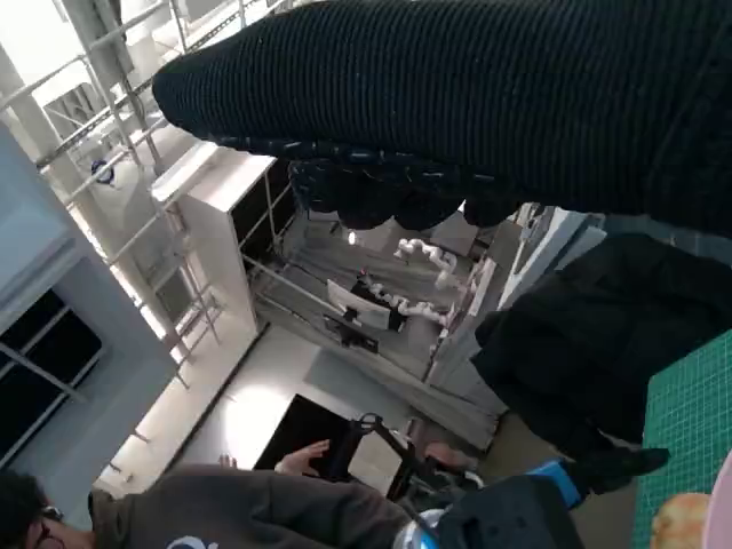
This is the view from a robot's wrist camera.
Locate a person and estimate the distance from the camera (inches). column 229, row 509, 27 in
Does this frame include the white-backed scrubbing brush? No
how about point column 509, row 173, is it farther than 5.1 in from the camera No
